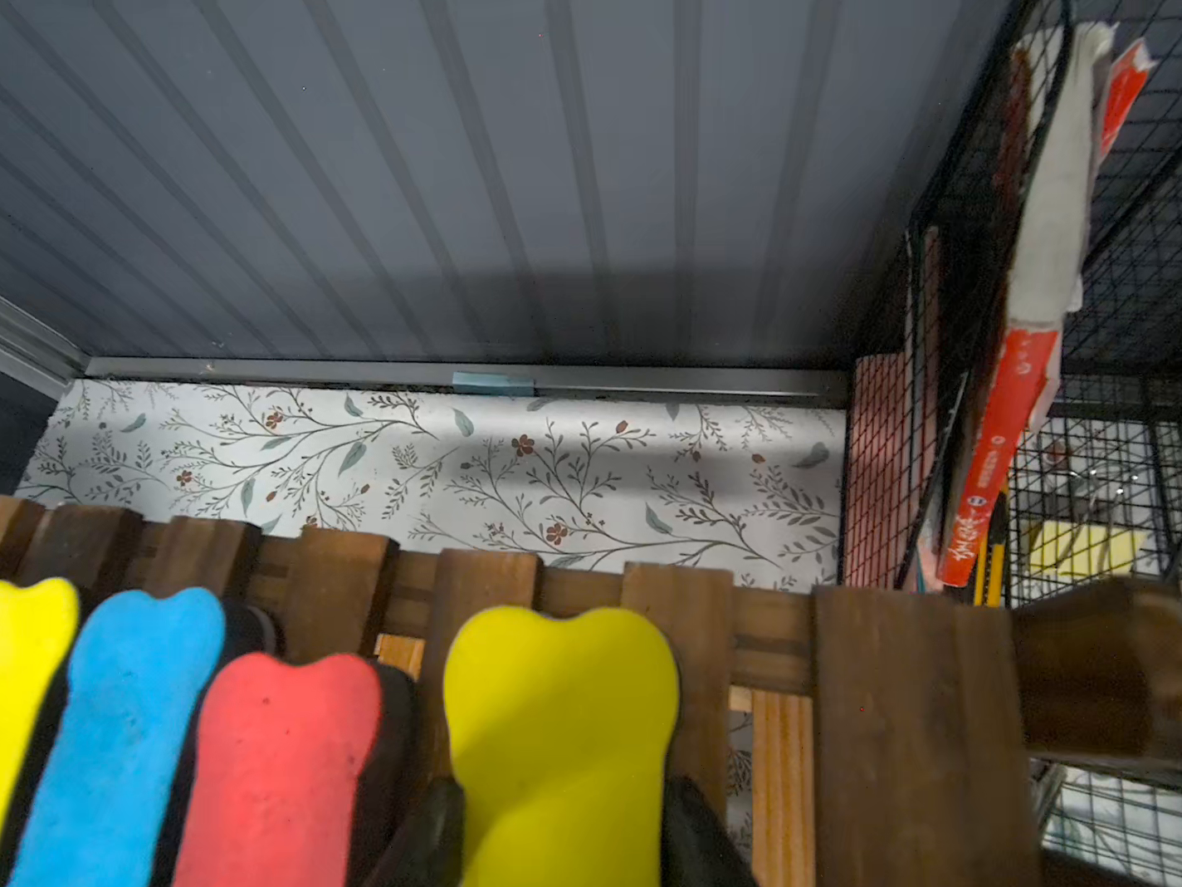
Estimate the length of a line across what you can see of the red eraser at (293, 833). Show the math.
Actual size ≈ 3.4 cm
Opposite edges: (186, 814), (369, 848)
Size in pixels = √((369 - 186)² + (848 - 814)²) = 186 px
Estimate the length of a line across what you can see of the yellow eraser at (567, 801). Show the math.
Actual size ≈ 3.0 cm
Opposite edges: (466, 801), (662, 801)
Size in pixels = 662 - 466 = 196 px
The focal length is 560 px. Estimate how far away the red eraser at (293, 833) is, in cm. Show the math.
Depth = focal length · actual size / size in pixels = 560 · 3.4 / 186 = 10.2 cm
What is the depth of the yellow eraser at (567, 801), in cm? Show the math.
Depth = focal length · actual size / size in pixels = 560 · 3.0 / 196 = 8.6 cm
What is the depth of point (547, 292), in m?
0.398
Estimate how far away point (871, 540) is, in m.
0.315
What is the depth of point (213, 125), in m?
0.321
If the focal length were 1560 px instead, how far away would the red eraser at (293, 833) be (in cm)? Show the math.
Depth = focal length · actual size / size in pixels = 1560 · 3.4 / 186 = 28.5 cm
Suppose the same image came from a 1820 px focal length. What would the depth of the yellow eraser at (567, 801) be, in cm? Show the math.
Depth = focal length · actual size / size in pixels = 1820 · 3.0 / 196 = 27.9 cm
